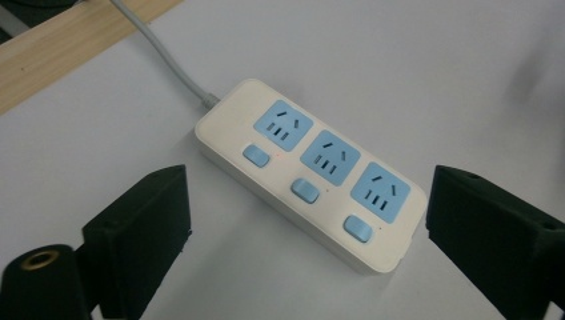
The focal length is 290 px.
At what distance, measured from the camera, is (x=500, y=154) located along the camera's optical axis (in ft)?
0.859

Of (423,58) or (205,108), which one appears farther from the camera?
(423,58)

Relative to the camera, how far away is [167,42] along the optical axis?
27.5 centimetres

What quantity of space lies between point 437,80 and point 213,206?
0.819ft

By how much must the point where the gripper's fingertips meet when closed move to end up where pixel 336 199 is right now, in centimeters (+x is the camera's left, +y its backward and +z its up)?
(-2.7, -8.1, -1.9)

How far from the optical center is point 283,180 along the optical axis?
0.644ft

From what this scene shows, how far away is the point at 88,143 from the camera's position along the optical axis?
0.224m

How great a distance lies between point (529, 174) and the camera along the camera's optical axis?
0.256 metres

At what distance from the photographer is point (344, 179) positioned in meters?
0.201

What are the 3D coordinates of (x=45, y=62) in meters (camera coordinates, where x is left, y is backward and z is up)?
(0.229, -0.277, 0.095)

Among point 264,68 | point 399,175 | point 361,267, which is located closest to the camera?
point 361,267

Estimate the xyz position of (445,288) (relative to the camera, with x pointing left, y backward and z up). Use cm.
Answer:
(-11.7, -20.6, -9.2)

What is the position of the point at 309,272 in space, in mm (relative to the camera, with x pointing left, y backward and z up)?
(-19, -201, -78)

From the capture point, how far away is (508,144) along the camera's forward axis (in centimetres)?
26.7

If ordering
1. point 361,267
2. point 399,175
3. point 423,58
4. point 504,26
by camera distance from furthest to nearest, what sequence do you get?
point 504,26 > point 423,58 > point 399,175 > point 361,267

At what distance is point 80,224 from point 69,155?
5.7cm

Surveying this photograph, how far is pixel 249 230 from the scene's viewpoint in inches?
8.21

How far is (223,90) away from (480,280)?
0.232m

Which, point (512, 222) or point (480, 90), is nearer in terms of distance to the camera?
point (512, 222)

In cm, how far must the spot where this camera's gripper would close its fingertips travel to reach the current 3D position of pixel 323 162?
9.4

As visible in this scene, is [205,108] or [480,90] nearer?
[205,108]

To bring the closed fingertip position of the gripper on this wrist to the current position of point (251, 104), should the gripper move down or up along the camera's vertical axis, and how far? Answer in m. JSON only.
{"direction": "up", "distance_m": 0.050}

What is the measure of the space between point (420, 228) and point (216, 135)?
0.170 m

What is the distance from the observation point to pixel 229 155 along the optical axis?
7.92 inches

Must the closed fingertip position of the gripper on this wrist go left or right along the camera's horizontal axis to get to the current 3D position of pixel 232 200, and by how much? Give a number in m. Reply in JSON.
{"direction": "left", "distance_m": 0.047}

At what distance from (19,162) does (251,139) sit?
17.3cm
